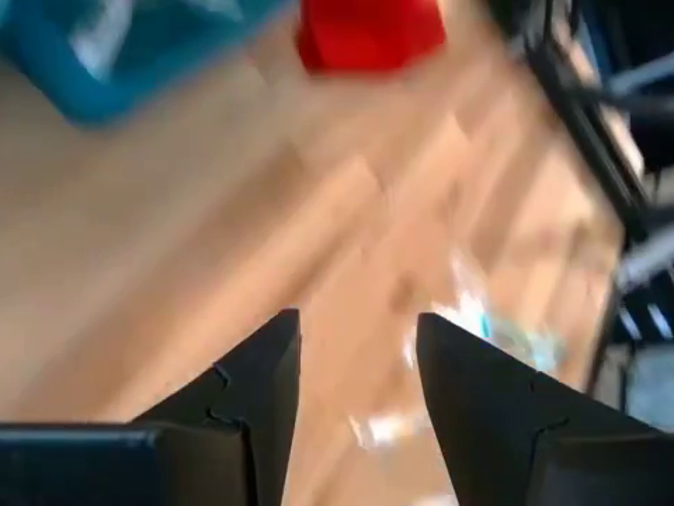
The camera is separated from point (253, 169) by 307 mm.
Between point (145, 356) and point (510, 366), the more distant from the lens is point (145, 356).
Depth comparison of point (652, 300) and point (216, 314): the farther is point (652, 300).
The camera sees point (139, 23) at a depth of 273 mm.
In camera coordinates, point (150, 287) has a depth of 249 mm.
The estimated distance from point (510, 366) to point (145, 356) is 213 mm.
